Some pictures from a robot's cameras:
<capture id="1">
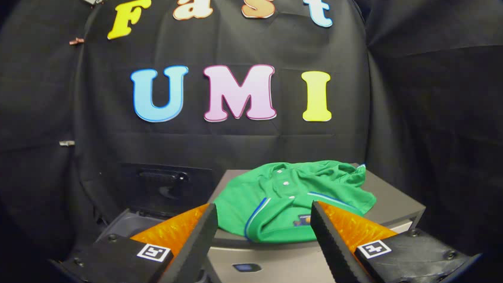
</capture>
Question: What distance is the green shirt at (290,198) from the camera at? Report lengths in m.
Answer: 0.282

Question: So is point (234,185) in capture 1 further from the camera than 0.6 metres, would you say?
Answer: no

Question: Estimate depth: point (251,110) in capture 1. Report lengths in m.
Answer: 0.921

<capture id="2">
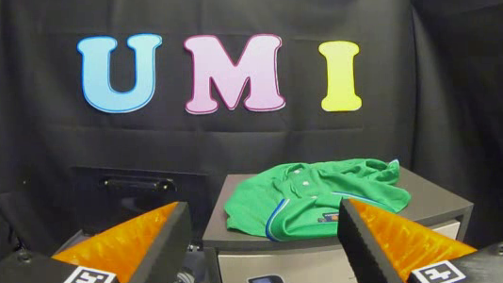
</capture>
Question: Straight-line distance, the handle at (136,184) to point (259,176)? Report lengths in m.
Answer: 0.299

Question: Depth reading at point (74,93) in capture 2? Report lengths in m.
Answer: 0.975

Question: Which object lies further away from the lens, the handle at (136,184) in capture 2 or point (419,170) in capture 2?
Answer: point (419,170) in capture 2

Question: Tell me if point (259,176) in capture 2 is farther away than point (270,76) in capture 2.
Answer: no

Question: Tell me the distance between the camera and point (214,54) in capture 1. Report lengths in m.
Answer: 0.861

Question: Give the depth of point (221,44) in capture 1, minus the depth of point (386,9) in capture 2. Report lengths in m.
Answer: -0.161

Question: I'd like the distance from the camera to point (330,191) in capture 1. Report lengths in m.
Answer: 0.285

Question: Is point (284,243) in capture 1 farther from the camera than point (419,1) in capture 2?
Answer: no

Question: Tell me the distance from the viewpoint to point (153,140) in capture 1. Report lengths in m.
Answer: 0.895

